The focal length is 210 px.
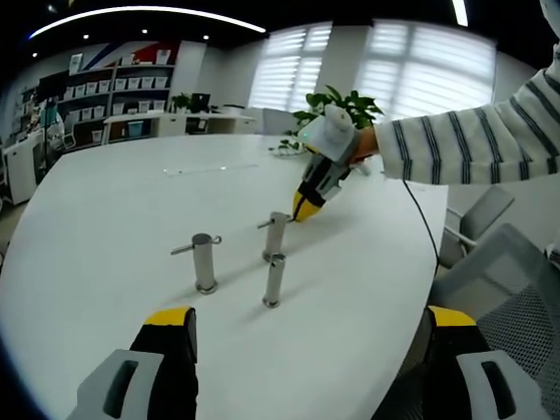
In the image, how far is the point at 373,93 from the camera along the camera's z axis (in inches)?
84.56

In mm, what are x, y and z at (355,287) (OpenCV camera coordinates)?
(96, 100, 250)

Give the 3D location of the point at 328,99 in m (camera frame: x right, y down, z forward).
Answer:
(0.197, -0.485, 0.821)

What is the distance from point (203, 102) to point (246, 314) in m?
3.79

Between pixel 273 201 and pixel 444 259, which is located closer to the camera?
pixel 273 201

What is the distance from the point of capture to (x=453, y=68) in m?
1.34

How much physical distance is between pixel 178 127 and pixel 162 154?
219.9cm

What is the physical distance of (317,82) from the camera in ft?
8.82

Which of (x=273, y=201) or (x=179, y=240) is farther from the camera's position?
(x=273, y=201)

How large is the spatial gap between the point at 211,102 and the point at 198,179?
17.751 ft

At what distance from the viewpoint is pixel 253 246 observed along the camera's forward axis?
298mm

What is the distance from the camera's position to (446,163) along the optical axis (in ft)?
0.78

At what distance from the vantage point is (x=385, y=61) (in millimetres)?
1915

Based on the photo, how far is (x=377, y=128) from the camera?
0.29 metres

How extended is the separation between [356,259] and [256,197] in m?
0.24

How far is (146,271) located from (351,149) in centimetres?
32.3

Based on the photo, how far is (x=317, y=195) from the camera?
0.35 meters

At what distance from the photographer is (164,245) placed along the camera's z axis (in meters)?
0.26

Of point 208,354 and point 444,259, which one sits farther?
point 444,259

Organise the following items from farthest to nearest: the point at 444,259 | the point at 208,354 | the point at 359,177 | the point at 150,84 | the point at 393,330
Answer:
1. the point at 150,84
2. the point at 444,259
3. the point at 359,177
4. the point at 393,330
5. the point at 208,354

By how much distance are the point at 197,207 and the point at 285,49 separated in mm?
3981

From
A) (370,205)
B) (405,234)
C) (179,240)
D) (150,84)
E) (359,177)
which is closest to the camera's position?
(179,240)

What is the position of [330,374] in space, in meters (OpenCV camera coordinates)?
(0.039, 0.144, 0.141)
